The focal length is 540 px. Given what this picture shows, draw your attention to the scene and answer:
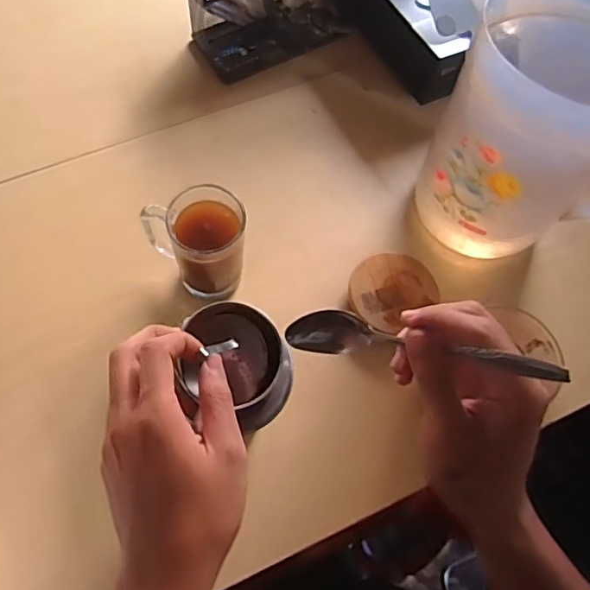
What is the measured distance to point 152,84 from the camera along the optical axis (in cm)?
66.9

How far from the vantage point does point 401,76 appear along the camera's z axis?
67.0cm

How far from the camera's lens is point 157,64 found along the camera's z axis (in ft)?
2.237

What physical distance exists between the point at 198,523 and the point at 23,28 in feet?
2.256

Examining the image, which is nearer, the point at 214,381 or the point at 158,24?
the point at 214,381

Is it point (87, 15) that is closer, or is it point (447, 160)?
point (447, 160)

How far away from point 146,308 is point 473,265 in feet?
1.146

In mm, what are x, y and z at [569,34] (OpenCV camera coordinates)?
(239, -232, 477)

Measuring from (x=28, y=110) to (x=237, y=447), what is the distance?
53.7 centimetres

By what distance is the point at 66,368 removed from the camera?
0.539 metres

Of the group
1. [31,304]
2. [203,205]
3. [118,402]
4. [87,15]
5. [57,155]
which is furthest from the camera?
[87,15]

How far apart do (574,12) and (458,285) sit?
27.3cm

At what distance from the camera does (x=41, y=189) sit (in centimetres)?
59.9

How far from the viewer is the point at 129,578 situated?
12.27 inches

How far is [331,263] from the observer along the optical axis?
0.586m

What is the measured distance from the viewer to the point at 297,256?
58.7cm

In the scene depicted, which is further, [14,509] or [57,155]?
[57,155]

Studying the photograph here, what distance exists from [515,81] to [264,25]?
0.399 m

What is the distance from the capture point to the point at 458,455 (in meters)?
0.333

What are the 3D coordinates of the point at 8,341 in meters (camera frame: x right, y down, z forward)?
(-0.299, 0.046, 0.540)

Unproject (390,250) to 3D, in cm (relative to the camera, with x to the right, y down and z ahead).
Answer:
(10.0, -5.3, 59.9)

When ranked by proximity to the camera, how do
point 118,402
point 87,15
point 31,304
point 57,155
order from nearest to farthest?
point 118,402 → point 31,304 → point 57,155 → point 87,15

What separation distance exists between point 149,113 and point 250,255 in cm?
24.3
